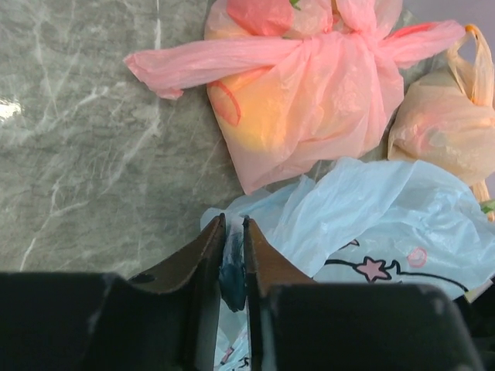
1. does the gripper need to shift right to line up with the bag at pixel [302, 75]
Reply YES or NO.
YES
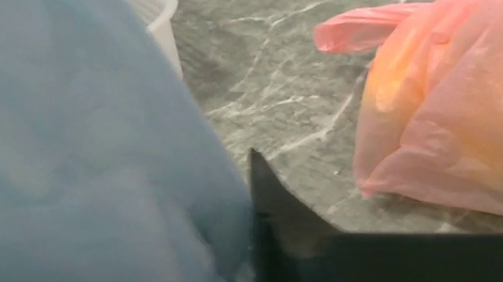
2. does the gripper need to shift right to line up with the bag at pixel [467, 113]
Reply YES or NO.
YES
